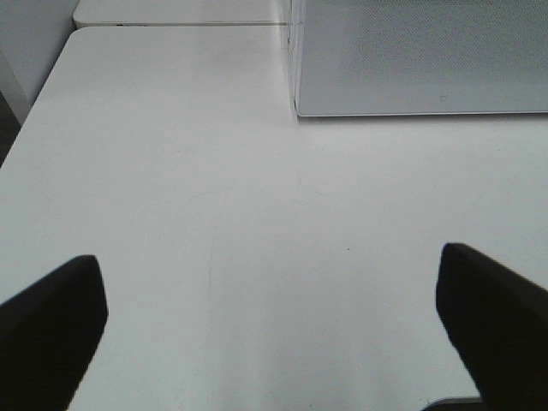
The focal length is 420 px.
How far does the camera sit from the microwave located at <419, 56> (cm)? 46.5 centimetres, roughly.
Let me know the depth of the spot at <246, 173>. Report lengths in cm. That's 48.3 centimetres.
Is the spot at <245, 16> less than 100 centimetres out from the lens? yes
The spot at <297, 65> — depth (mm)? Close to 485 millimetres.
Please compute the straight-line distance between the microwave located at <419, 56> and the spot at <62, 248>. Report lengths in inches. Approximately 16.6 inches.
